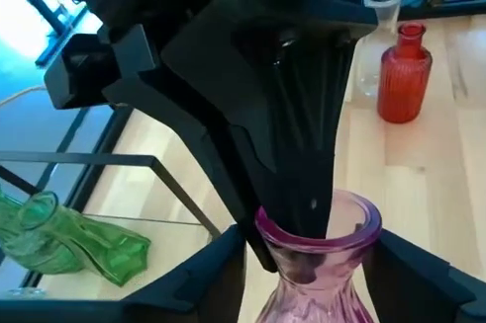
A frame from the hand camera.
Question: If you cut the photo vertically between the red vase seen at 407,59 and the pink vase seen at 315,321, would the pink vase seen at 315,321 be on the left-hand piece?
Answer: yes

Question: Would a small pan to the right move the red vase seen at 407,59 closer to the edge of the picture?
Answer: no

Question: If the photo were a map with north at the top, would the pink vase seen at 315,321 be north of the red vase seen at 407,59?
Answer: no

